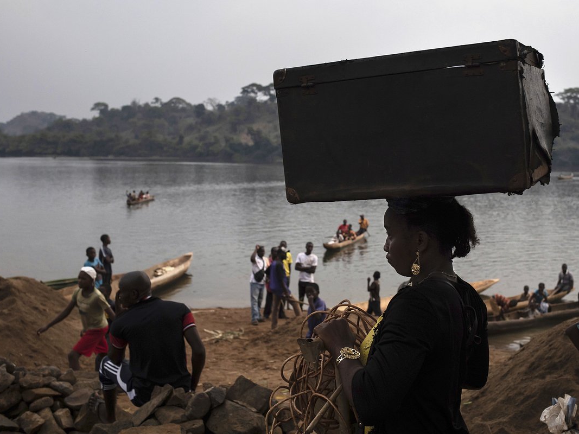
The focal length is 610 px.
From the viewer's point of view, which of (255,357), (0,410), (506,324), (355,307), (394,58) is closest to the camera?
(394,58)

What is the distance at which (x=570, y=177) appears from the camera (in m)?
70.6

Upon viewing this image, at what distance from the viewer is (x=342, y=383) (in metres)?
2.05

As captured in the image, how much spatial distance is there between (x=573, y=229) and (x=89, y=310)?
3378 cm

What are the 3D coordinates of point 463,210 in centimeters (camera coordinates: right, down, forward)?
(62, -2, 219)

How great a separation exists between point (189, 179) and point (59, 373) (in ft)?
239

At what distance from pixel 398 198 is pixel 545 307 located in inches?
520

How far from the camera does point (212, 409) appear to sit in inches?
176

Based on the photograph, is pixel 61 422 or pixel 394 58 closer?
pixel 394 58

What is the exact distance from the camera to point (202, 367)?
4874 mm

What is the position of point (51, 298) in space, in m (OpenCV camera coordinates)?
(-4.69, 1.61, 12.22)

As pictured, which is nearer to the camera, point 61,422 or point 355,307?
point 355,307

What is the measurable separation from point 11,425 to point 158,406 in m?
1.61

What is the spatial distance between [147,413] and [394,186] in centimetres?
308

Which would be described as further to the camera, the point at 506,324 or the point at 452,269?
the point at 506,324

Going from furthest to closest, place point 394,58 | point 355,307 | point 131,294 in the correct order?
1. point 131,294
2. point 355,307
3. point 394,58

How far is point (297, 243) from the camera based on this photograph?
30.3 meters

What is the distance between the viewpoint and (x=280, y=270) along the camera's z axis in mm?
11748

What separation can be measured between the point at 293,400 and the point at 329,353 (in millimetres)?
264

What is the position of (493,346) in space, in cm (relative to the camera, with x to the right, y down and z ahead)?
(409, 261, 1226)

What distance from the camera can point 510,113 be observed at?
1.83m

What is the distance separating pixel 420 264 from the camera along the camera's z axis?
2105 mm

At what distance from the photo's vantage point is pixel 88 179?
78.8 m
